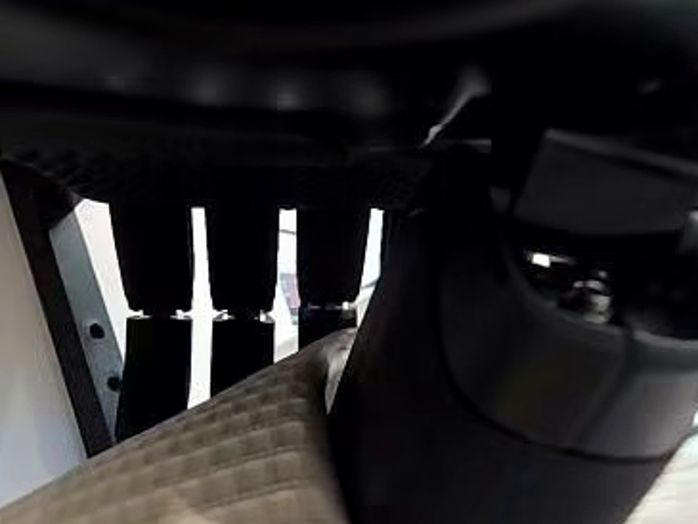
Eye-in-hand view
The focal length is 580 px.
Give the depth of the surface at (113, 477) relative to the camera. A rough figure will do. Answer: about 8 centimeters
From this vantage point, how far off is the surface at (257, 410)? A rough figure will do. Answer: about 8 centimeters
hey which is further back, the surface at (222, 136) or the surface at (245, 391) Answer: the surface at (245, 391)
